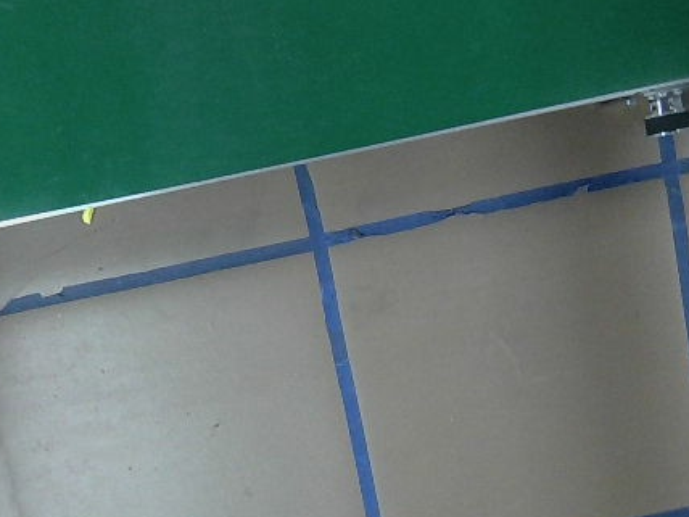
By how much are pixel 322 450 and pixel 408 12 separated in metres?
0.290

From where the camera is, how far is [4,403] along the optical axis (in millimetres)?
502

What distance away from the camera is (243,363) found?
0.507m

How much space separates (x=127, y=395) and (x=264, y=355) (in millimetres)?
99

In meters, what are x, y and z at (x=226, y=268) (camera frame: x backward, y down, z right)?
(-0.502, 0.007, -0.080)

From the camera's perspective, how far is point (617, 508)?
1.723 feet

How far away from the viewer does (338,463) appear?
0.514 meters

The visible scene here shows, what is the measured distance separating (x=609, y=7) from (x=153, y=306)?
336 millimetres

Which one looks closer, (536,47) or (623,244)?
(536,47)

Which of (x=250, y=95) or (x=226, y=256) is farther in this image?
(x=226, y=256)

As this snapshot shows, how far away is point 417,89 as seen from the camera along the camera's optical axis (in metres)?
0.427

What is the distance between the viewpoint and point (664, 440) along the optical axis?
1.715 feet

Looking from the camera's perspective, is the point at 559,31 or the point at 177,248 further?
the point at 177,248

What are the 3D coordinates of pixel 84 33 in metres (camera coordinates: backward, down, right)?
(-0.417, -0.126, -0.145)

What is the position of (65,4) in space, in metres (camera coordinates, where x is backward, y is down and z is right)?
(-0.415, -0.141, -0.155)

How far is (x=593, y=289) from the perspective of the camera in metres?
0.513

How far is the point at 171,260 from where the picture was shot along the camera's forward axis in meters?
0.500

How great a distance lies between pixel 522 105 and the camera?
1.414ft

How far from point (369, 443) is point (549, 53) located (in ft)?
0.906

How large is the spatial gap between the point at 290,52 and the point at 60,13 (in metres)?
0.130

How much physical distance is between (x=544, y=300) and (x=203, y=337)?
234mm
